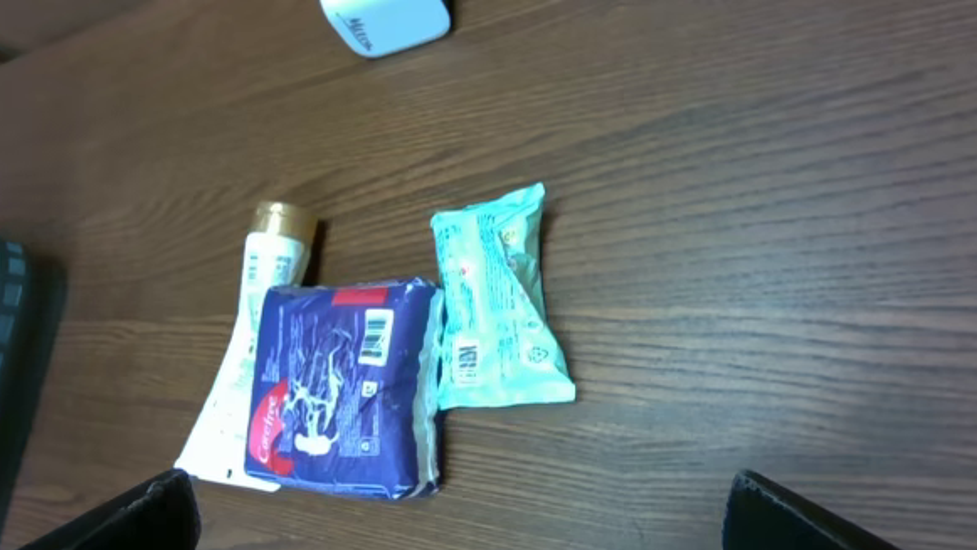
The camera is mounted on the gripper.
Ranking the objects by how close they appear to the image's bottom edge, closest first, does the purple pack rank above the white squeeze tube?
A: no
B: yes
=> B
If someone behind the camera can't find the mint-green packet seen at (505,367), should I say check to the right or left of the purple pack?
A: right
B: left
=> A
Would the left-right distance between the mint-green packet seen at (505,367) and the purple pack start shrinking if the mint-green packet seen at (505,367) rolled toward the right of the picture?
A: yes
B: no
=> B
